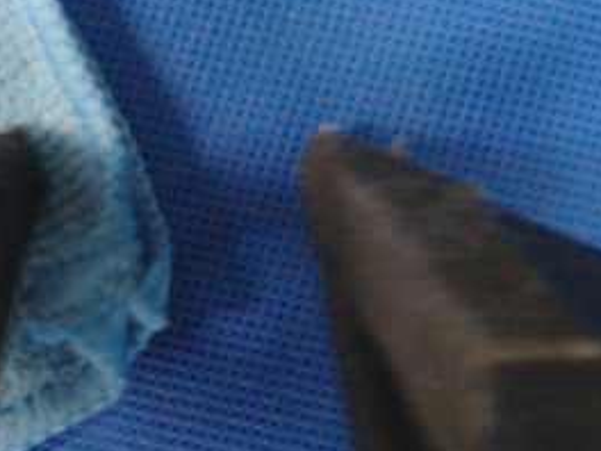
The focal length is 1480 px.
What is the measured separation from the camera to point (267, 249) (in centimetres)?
16.9

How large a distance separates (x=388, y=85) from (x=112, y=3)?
0.033 m

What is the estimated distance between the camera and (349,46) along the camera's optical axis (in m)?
0.171

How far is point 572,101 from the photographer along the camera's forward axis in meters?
0.173

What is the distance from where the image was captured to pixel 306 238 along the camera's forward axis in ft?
0.553

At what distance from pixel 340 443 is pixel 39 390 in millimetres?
36

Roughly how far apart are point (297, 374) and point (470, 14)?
0.151 feet

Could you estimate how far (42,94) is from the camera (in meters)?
0.173

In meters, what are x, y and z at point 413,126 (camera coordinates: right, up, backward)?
(0.013, 0.011, -0.171)

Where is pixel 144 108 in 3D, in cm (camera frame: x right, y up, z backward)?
(-1.8, 1.3, -16.8)

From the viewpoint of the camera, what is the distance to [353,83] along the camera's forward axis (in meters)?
0.171

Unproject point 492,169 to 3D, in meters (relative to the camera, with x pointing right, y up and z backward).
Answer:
(0.022, 0.006, -0.171)

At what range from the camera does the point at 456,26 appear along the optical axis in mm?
172

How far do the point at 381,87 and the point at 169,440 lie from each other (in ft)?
0.153

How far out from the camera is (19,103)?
0.567ft

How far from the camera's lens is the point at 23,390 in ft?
0.568

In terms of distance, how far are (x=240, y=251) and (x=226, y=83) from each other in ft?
0.064
